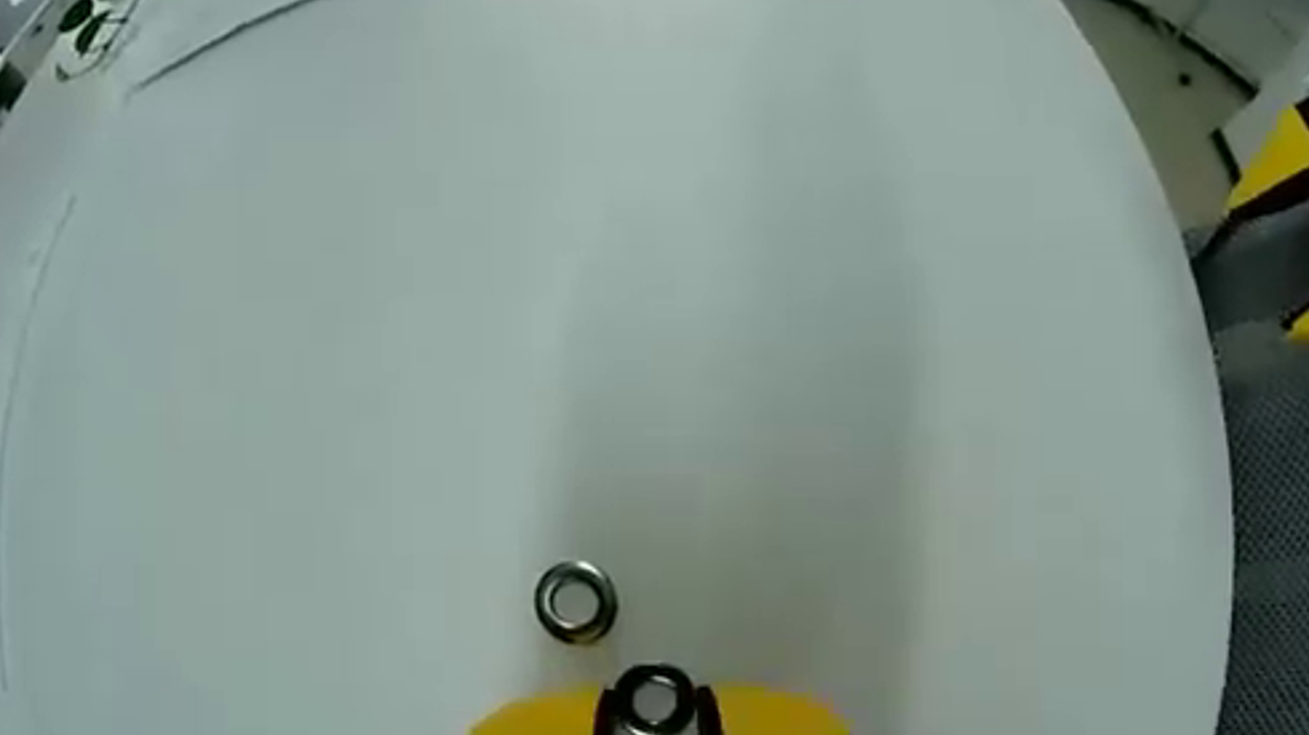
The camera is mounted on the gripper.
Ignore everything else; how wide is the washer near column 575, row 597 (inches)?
0.8 inches

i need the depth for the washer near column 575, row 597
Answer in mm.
131 millimetres

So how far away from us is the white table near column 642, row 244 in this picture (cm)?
14.7 centimetres

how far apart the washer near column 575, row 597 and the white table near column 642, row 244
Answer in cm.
9.3 centimetres

